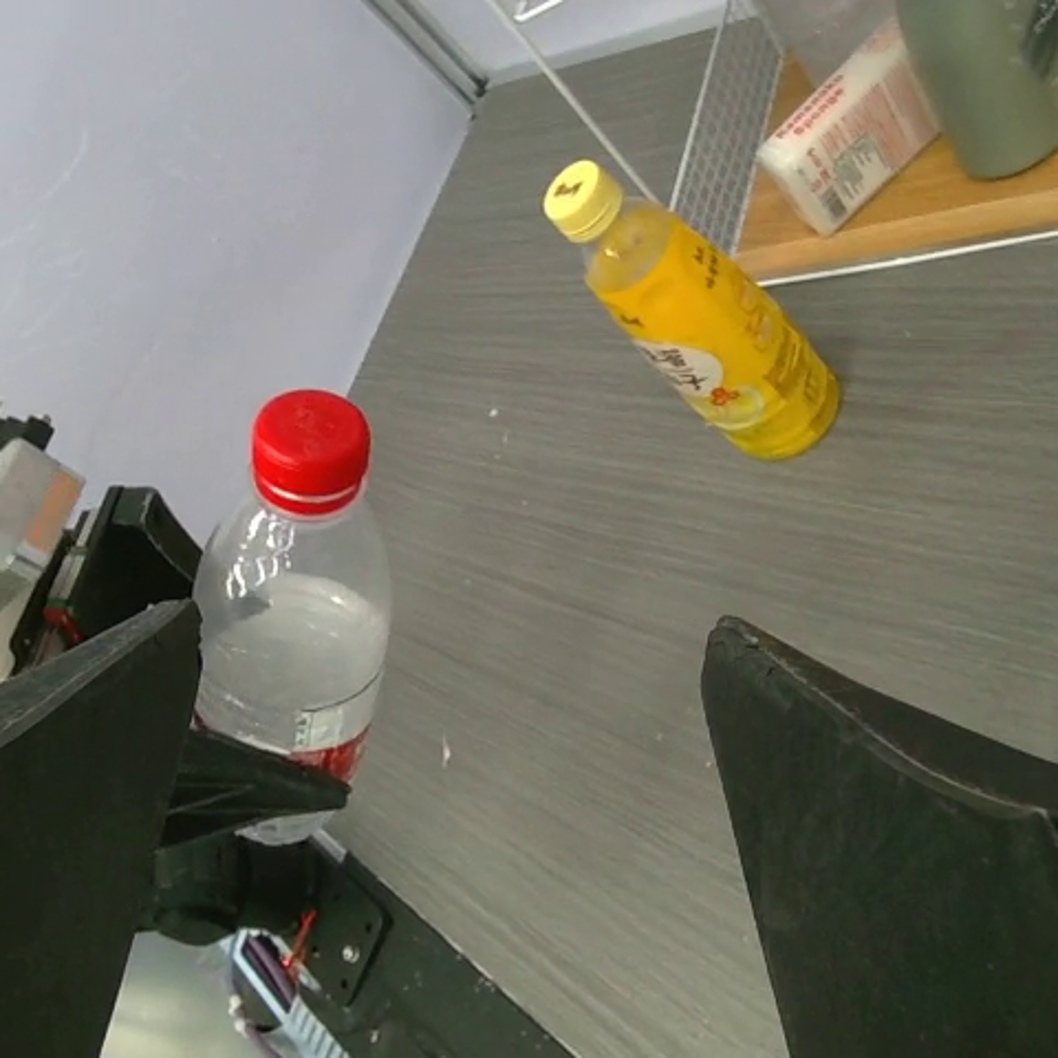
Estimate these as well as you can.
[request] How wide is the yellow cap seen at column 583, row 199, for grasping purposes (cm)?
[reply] 3.1 centimeters
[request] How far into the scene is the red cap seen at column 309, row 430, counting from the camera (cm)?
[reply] 23.0 centimeters
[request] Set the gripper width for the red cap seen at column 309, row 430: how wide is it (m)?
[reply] 0.030 meters
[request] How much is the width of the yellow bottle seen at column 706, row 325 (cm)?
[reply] 5.8 centimeters
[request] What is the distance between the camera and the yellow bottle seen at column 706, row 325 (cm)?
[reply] 40.9 centimeters
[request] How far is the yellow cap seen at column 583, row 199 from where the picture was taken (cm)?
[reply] 36.3 centimeters
